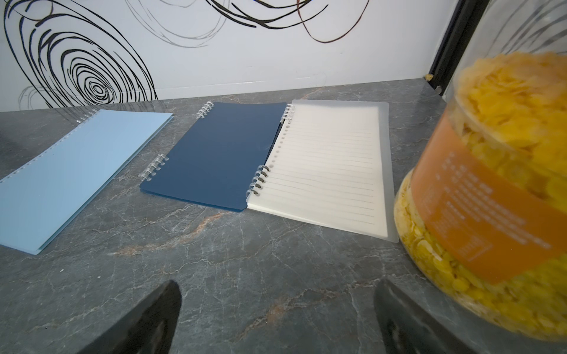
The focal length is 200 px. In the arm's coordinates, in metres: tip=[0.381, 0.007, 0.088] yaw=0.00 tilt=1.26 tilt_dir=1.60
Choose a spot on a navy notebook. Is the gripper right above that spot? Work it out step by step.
Navy notebook: pixel (203, 173)
Going straight down, the gripper lands at: (286, 327)
Offset right in the image ≈ -0.108 m
Offset up in the image ≈ 0.158 m
Image right, in the arm's axes = (cos(yaw), sin(yaw)) = (cos(0.00), sin(0.00)) = (1.000, 0.000)
Image up, in the arm's axes = (-sin(yaw), cos(yaw)) = (0.000, 1.000)
Move = offset right * image right + offset up * image up = -0.108 * (1.000, 0.000) + 0.158 * (0.000, 1.000) = (-0.108, 0.158) m
Goal = tip + move = (0.381, 0.007) + (-0.108, 0.158) = (0.273, 0.165) m
Length of the move = sqrt((-0.108)^2 + 0.158^2) = 0.191 m
Lined up (within 0.02 m)? 0.191 >= 0.02, so no
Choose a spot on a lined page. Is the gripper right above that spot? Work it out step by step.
Lined page: pixel (323, 185)
Going straight down, the gripper lands at: (286, 327)
Offset right in the image ≈ 0.046 m
Offset up in the image ≈ 0.126 m
Image right, in the arm's axes = (cos(yaw), sin(yaw)) = (cos(0.00), sin(0.00)) = (1.000, 0.000)
Image up, in the arm's axes = (-sin(yaw), cos(yaw)) = (0.000, 1.000)
Move = offset right * image right + offset up * image up = 0.046 * (1.000, 0.000) + 0.126 * (0.000, 1.000) = (0.046, 0.126) m
Goal = tip + move = (0.381, 0.007) + (0.046, 0.126) = (0.427, 0.133) m
Length of the move = sqrt(0.046^2 + 0.126^2) = 0.134 m
Lined up (within 0.02 m)? 0.134 >= 0.02, so no
